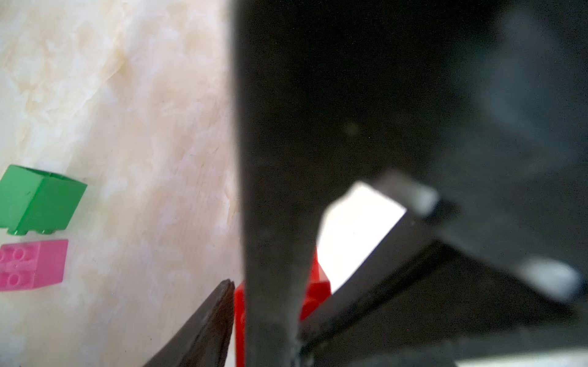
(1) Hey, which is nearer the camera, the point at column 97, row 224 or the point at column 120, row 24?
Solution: the point at column 97, row 224
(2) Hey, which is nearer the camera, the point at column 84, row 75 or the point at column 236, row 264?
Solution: the point at column 236, row 264
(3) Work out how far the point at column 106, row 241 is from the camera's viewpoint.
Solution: ~6.7 inches
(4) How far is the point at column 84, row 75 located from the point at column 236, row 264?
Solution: ~9.1 inches
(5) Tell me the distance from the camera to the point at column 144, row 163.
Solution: ~7.2 inches
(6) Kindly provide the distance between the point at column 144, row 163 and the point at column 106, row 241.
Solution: ~2.6 inches
